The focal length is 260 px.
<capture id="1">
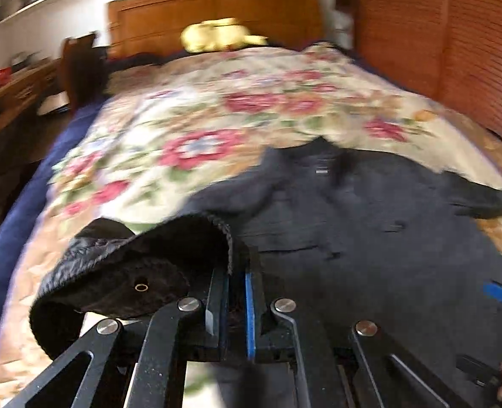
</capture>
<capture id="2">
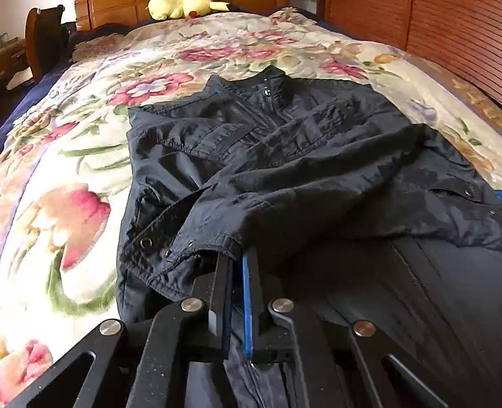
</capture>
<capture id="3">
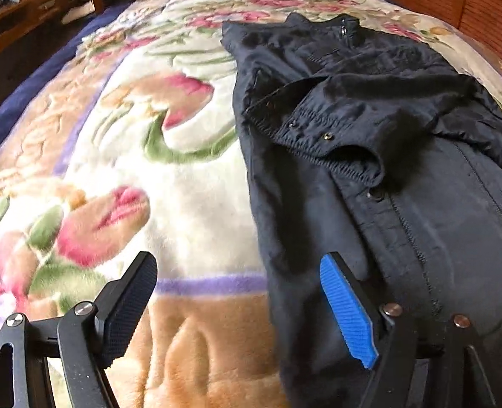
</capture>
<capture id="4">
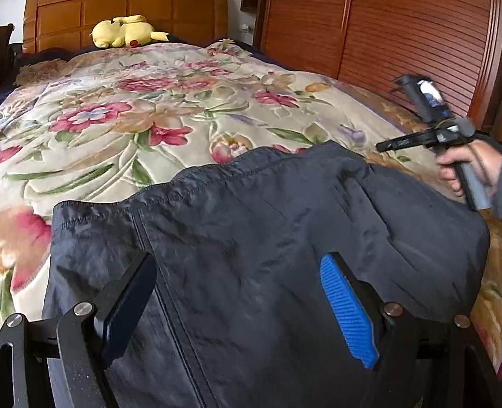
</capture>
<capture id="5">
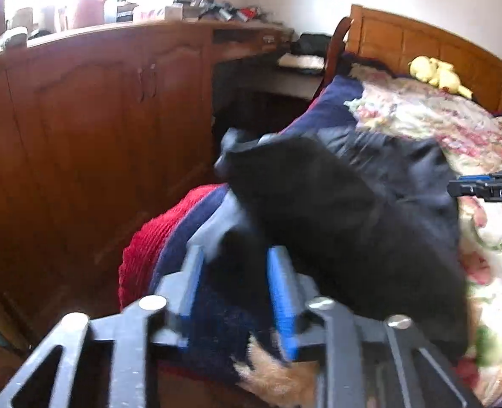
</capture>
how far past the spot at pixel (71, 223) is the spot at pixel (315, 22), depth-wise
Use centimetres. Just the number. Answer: 101.9
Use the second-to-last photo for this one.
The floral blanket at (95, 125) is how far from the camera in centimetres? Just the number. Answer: 47.6
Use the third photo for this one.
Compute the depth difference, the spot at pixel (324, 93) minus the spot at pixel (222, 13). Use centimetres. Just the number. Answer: -34.9
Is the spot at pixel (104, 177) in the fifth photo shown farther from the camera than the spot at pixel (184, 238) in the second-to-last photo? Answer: yes
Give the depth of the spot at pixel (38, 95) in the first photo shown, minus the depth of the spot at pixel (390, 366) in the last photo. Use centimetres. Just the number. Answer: 98.2
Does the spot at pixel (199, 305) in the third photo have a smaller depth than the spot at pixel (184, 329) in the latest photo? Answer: no
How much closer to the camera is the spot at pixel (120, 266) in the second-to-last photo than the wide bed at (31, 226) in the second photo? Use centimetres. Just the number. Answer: 5.7
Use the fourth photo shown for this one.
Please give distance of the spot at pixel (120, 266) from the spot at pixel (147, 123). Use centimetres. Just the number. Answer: 39.8
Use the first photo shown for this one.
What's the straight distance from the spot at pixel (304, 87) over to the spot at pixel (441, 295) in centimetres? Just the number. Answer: 89.0
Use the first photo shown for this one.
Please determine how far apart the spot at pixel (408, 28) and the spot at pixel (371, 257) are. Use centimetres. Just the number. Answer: 121.3
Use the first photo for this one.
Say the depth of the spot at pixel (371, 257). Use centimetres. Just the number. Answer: 34.8
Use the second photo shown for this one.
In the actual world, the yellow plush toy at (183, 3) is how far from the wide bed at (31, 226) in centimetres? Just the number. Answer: 147.0
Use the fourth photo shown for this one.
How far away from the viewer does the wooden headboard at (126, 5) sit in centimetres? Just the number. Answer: 115.9
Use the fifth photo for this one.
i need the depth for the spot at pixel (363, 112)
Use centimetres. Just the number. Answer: 71.1
